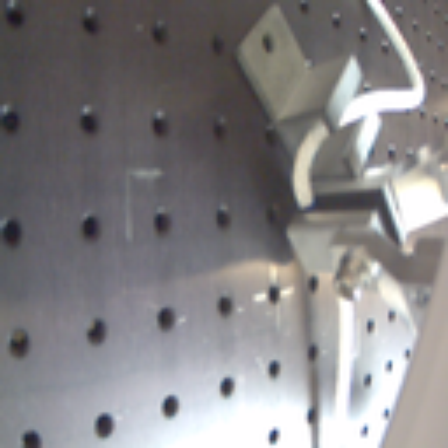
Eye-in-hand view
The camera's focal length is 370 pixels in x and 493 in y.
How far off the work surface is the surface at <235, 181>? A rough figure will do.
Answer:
Its height is 0 cm.
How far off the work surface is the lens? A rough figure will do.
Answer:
The camera is at 11 cm.
